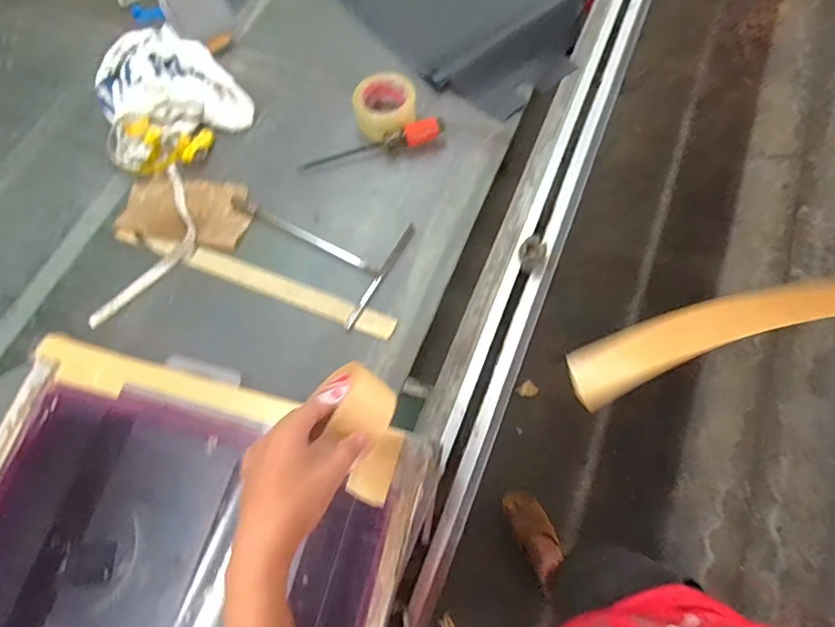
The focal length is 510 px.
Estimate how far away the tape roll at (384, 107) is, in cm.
86.2
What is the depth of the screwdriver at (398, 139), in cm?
83.4
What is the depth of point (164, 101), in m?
0.831
